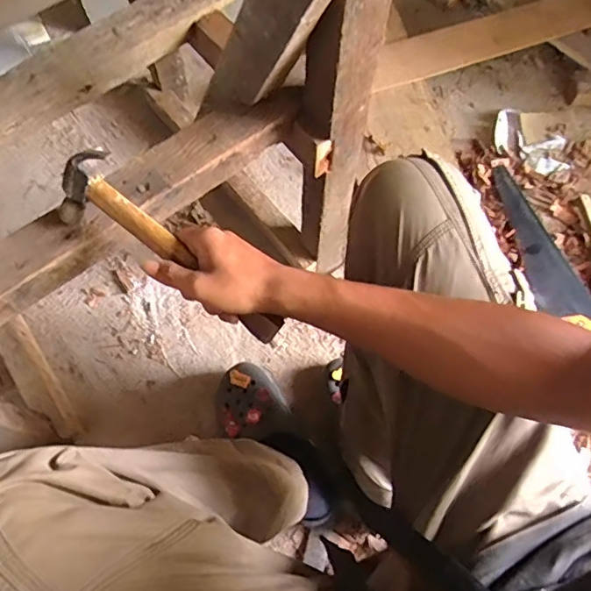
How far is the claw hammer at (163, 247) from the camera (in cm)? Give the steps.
Opposite edges: (70, 156), (263, 343)
Real size across the view ≈ 25.3 cm
Size in the image = √((263 − 70)² + (343 − 156)²) = 269 px
Focal length ≈ 520 px
Depth = focal length × real size / size in the image = 520 × 25.3 / 269 = 48.9 cm
